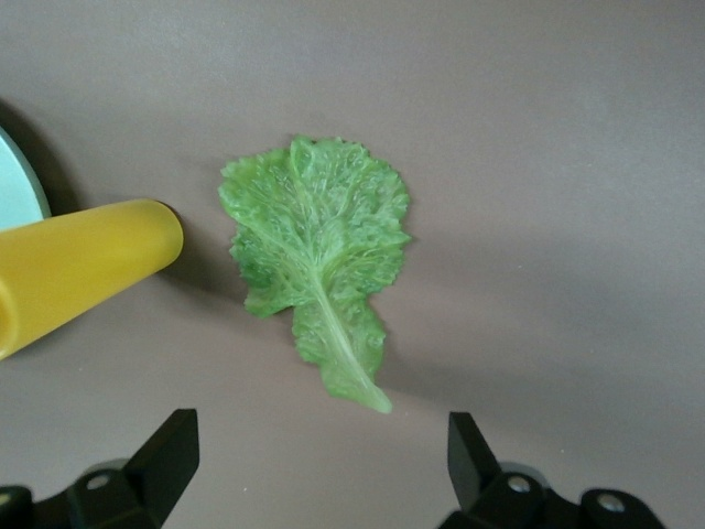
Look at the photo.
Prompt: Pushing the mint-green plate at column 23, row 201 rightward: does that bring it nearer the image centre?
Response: Yes.

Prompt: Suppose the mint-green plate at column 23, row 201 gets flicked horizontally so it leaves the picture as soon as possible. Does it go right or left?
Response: Left.

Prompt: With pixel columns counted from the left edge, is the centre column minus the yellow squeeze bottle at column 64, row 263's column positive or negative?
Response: Positive.

